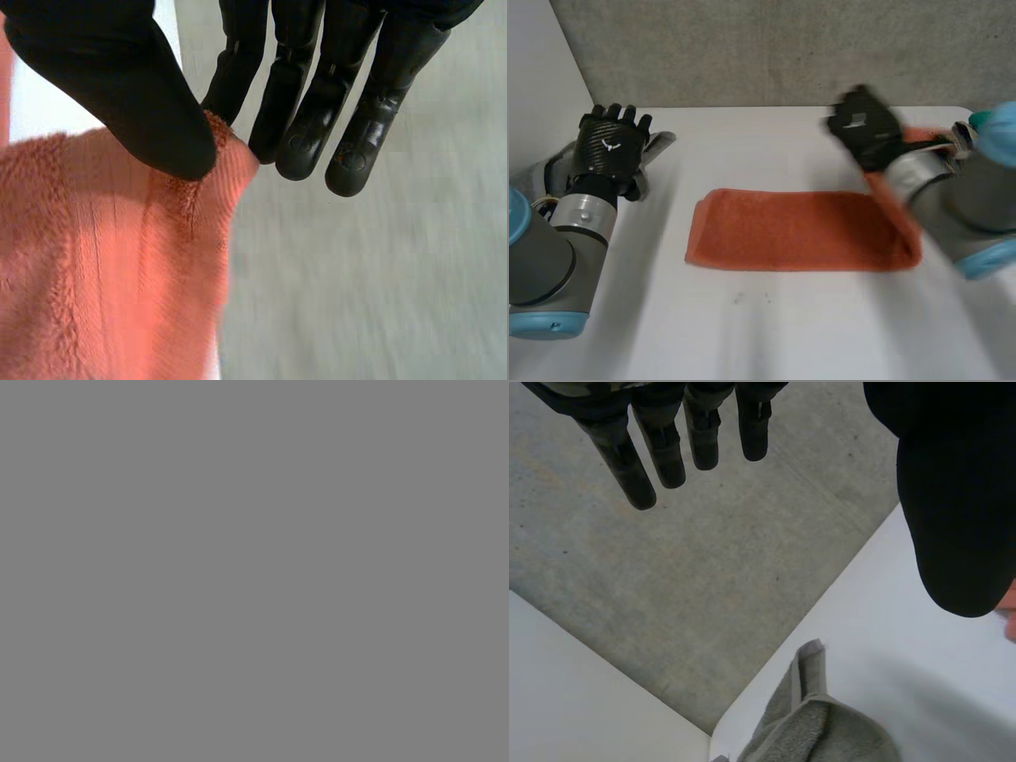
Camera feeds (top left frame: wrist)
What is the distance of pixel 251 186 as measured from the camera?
644 mm

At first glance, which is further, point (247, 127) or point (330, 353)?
point (247, 127)

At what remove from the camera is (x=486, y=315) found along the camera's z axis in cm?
48.8

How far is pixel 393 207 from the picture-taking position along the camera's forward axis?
55.7cm

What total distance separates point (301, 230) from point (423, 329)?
0.843 feet

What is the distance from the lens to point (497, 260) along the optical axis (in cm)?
49.8

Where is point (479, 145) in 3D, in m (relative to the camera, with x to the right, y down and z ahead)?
(0.398, -0.072, 0.537)

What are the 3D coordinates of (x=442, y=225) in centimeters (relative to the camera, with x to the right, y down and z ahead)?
(32.8, 6.6, 52.9)

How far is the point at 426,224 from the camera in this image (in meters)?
0.54

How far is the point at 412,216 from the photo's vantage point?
546mm

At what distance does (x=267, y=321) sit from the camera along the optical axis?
580 millimetres

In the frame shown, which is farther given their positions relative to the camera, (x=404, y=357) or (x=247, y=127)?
(x=247, y=127)

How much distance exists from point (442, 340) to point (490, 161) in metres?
0.31

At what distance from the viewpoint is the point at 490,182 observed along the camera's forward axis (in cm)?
52.2

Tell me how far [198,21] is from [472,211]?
28.11 inches

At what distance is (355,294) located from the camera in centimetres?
54.7

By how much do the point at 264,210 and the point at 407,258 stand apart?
27.1 cm

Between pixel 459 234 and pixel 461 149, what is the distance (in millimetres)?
147

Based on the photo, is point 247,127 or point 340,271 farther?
point 247,127

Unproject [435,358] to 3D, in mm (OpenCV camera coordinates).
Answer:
(296, 276, 496)

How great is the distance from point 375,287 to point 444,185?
21.4cm
